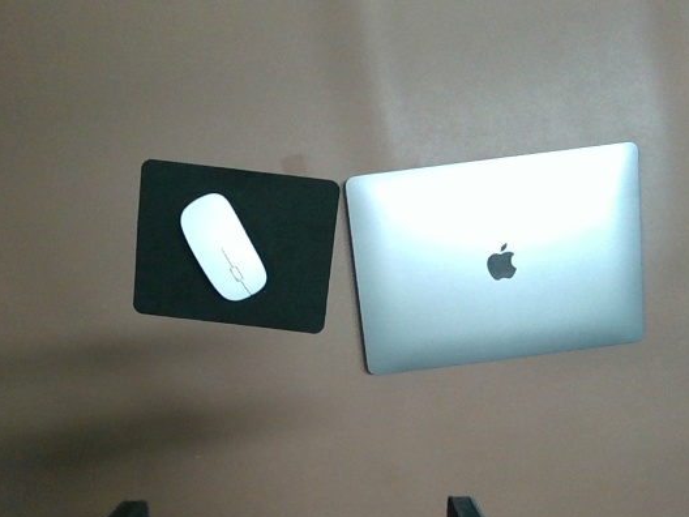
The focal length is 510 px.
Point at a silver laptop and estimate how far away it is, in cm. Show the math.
Location: (506, 257)
Edges: (357, 276), (639, 241)
Size in pixels = sqrt((639 - 357)^2 + (276 - 241)^2) = 284 px
Real size: about 30.2 cm
Distance from the camera = focal length * real size / size in pixels = 510 * 30.2 / 284 = 54.2 cm
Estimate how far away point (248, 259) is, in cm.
51.6
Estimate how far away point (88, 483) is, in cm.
57.6
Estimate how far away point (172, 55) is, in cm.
50.4
